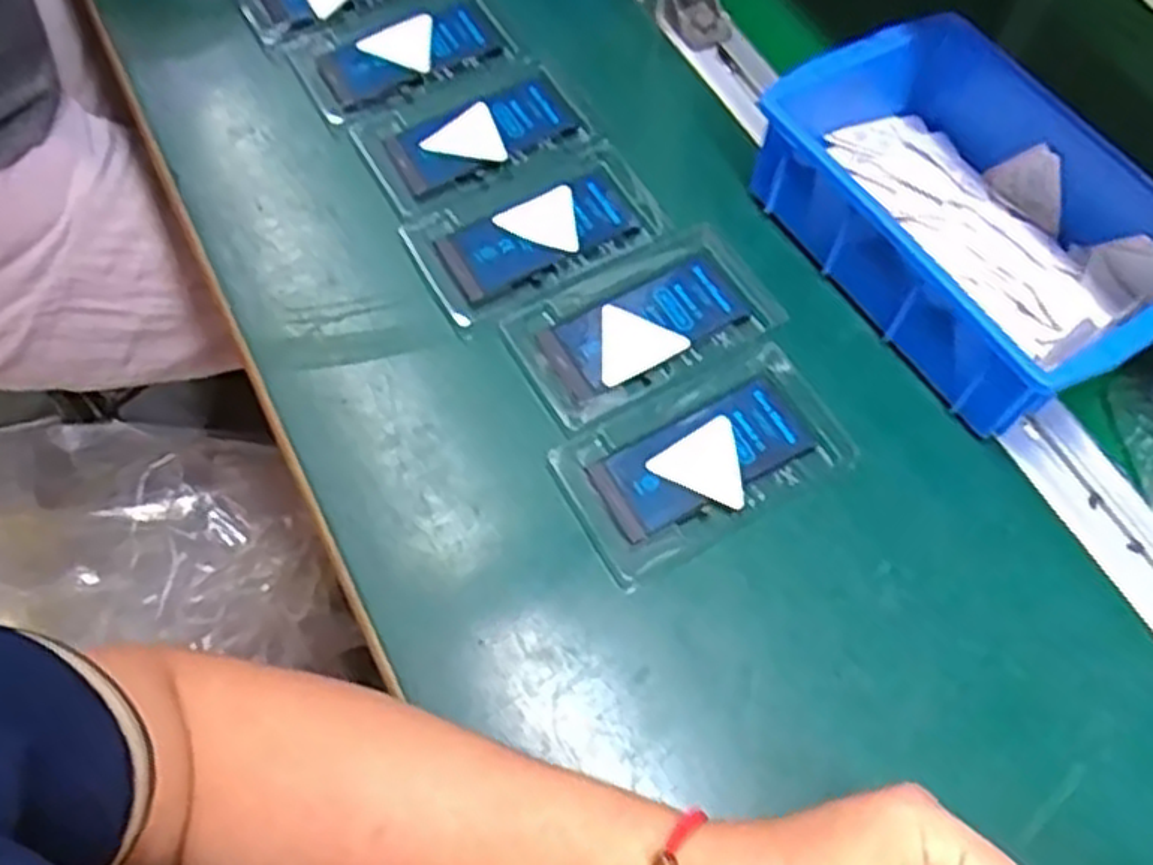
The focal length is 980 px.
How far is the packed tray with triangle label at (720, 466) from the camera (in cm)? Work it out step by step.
Opposite edges: (581, 525), (813, 390)
True span ≈ 12.4 cm
Span in pixels = √((813 − 581)² + (525 − 390)²) = 268 px
Distance from the camera = focal length × true span / span in pixels = 980 × 12.4 / 268 = 45.3 cm
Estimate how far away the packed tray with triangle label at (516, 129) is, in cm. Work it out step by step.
Opposite edges: (374, 175), (563, 94)
True span ≈ 11.4 cm
Span in pixels = √((563 − 374)² + (175 − 94)²) = 206 px
Distance from the camera = focal length × true span / span in pixels = 980 × 11.4 / 206 = 54.2 cm
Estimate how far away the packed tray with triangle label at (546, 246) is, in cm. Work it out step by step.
Opposite edges: (427, 282), (639, 180)
True span ≈ 12.3 cm
Span in pixels = √((639 − 427)² + (282 − 180)²) = 235 px
Distance from the camera = focal length × true span / span in pixels = 980 × 12.3 / 235 = 51.3 cm
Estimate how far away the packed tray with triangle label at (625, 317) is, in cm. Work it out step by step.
Opposite edges: (529, 379), (745, 266)
True span ≈ 12.2 cm
Span in pixels = √((745 − 529)² + (379 − 266)²) = 244 px
Distance from the camera = focal length × true span / span in pixels = 980 × 12.2 / 244 = 49.0 cm
